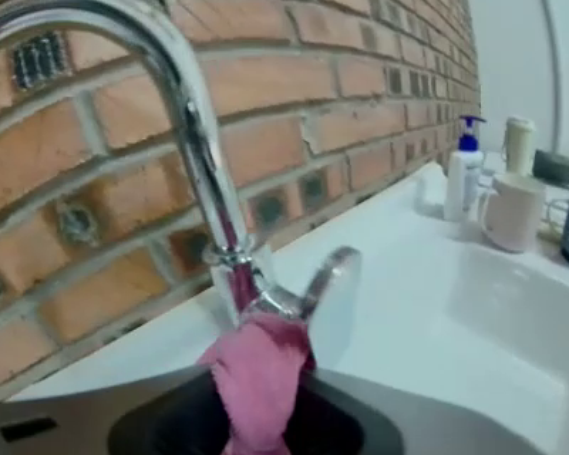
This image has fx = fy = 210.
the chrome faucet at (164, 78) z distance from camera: 7.6 cm
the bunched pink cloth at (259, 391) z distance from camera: 7.3 cm
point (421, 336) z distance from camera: 17.8 cm
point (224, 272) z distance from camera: 13.0 cm
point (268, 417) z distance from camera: 7.1 cm
